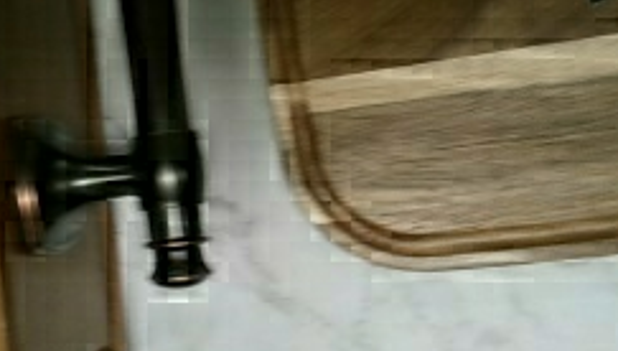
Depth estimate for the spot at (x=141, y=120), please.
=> 28.8 centimetres.
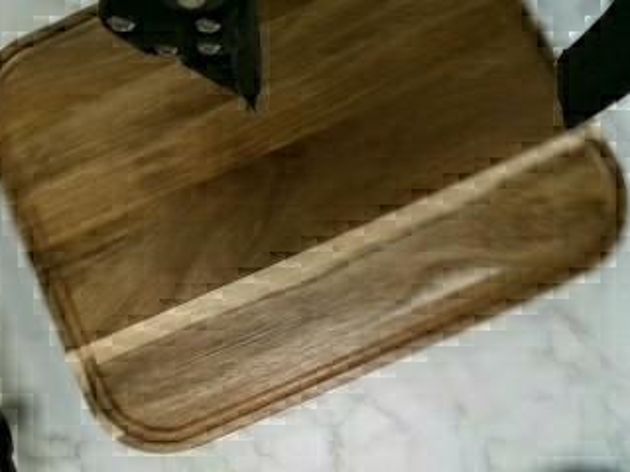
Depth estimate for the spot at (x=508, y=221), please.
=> 41.9 centimetres.
